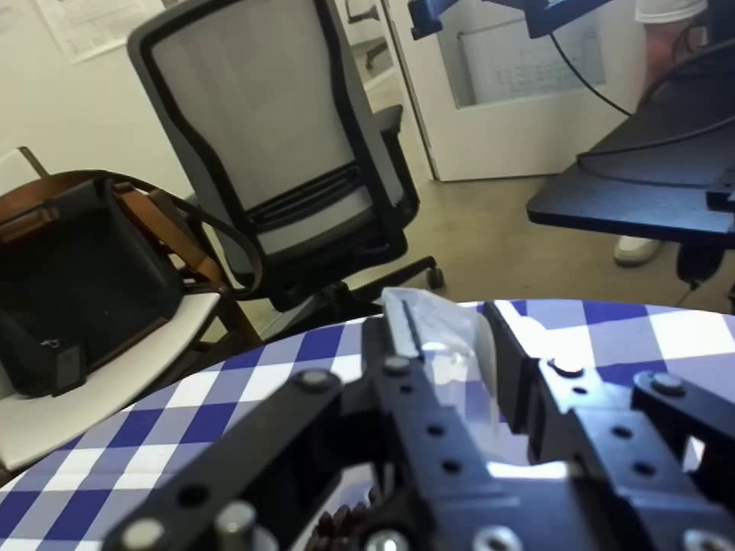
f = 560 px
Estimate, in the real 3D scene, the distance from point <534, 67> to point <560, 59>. 10 cm
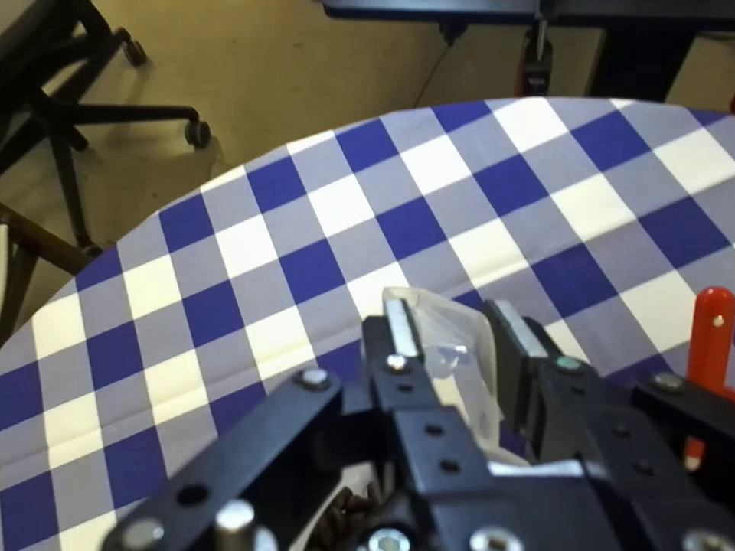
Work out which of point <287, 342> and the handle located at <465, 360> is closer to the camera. the handle located at <465, 360>
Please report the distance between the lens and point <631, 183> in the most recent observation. 41 cm
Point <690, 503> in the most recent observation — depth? 8 cm
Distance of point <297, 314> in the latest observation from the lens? 41 cm
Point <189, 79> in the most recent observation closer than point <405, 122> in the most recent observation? no
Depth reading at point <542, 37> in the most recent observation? 50 cm
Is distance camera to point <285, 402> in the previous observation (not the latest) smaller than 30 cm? yes
